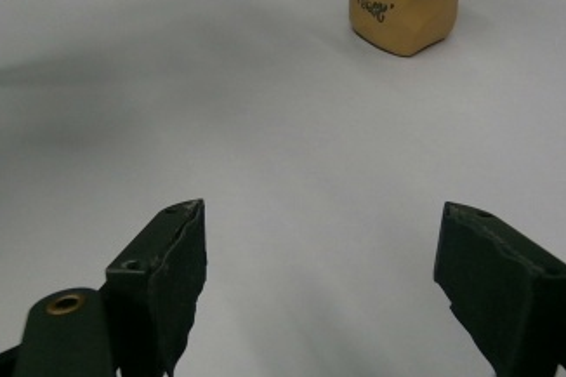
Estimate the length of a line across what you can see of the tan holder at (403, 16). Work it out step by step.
Real span ≈ 7.7 cm
Edges: (351, 22), (454, 22)
Span in pixels = 454 − 351 = 103 px
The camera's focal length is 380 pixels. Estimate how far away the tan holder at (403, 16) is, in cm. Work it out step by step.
Distance = focal length × real span / span in pixels = 380 × 7.7 / 103 = 28.4 cm
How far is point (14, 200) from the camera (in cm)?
24.7
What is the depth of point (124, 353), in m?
0.07
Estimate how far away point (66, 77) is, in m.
0.34
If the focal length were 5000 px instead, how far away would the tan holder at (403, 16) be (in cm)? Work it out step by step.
Distance = focal length × real span / span in pixels = 5000 × 7.7 / 103 = 373.8 cm
